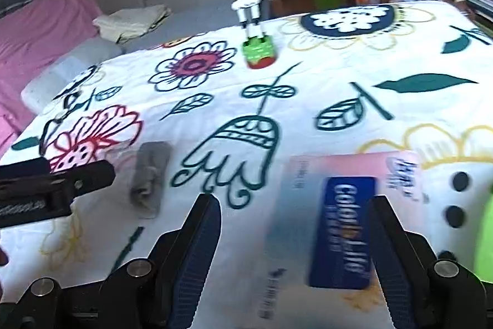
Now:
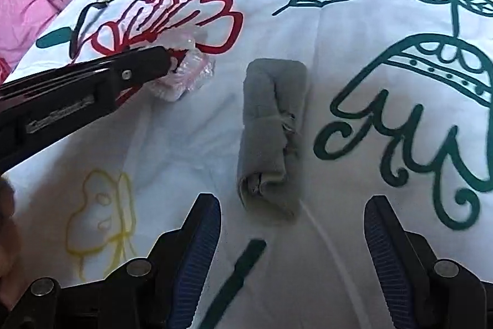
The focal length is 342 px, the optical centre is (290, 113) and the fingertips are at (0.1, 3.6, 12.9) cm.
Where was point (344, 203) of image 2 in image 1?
[181, 204]
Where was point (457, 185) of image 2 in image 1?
[239, 188]
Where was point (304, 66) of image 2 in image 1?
[170, 145]
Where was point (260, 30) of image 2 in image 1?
[152, 129]
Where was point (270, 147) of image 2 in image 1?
[143, 178]
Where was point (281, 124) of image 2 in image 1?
[151, 170]
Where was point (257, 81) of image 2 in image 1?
[142, 152]
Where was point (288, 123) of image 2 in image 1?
[155, 170]
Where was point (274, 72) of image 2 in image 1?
[152, 148]
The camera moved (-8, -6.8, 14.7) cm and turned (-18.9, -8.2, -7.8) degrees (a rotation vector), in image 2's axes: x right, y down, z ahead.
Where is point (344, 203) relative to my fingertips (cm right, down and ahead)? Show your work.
Same point in image 1: (181, 204)
Lens distortion: small
Corrected for the turn = (181, 204) rotated by (18.9, 8.2, 7.8) degrees = (232, 77)
Disparity in y = 77 - 203 = -126 px
Pixels from centre = 77 - 113 = -36 px
Depth = (focal length × move down - pixels from centre × move ahead) / disparity = (342 × (-6.8) - (-36) × 14.7) / (-126) = (-2325.6 - (-529.2)) / (-126) = -1796.4 / (-126) = 14.3 cm
Right of the camera = (x - centre x) × depth / focal length = (344 - 290) × 14.3 / 342 = 2.3 cm
Down from the camera = (y - centre y) × depth / focal length = (203 - 113) × 14.3 / 342 = 3.8 cm
From the fingertips = (right, down, depth) - fingertips = (2.3, 3.8, 14.3) - (0.1, 3.6, 12.9) = (2.2, 0.2, 1.4) cm
Between the fingers? maybe
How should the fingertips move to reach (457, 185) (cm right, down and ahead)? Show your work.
Same point in image 1: (239, 188)
Lens distortion: too large to triangulate
Estimated depth ≈ 14.2 cm
Right of the camera ≈ 7.7 cm
Down from the camera ≈ 3.3 cm
From the fingertips = (right, down, depth) - fingertips = (7.7, 3.3, 14.2) - (0.1, 3.6, 12.9) = (7.6, -0.3, 1.3) cm
Between the fingers? no
